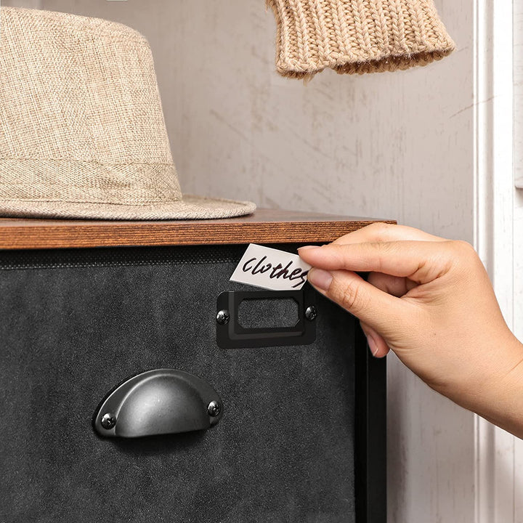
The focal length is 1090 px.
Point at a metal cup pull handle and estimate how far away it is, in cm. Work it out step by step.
Position in the image: (158, 405)
Edge pixels: (94, 414), (219, 398)
Size in the image = √((219 − 94)² + (414 − 398)²) = 126 px
True size ≈ 7.6 cm
Depth = focal length × true size ÷ size in the image = 1090 × 7.6 ÷ 126 = 65.7 cm
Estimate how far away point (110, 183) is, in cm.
71.4
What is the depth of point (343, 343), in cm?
72.6
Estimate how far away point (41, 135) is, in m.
0.70
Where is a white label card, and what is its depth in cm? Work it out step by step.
Position in the image: (271, 269)
Edge pixels: (237, 265), (306, 273)
Size in the image = √((306 − 237)² + (273 − 265)²) = 69 px
True size ≈ 4.4 cm
Depth = focal length × true size ÷ size in the image = 1090 × 4.4 ÷ 69 = 69.5 cm
